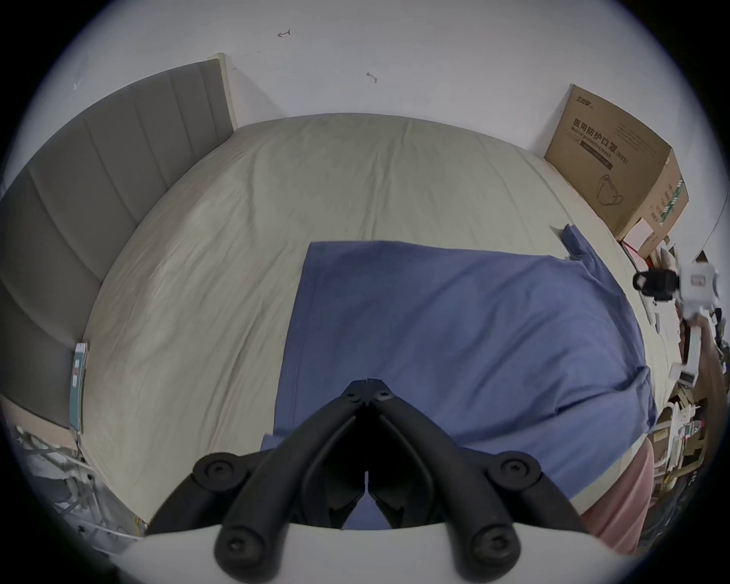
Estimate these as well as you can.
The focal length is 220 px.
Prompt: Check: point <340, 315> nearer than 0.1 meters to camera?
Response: Nope.

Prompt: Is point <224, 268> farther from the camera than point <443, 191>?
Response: Nope.

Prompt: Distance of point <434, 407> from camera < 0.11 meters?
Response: Nope.

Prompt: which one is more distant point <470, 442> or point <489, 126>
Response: point <489, 126>

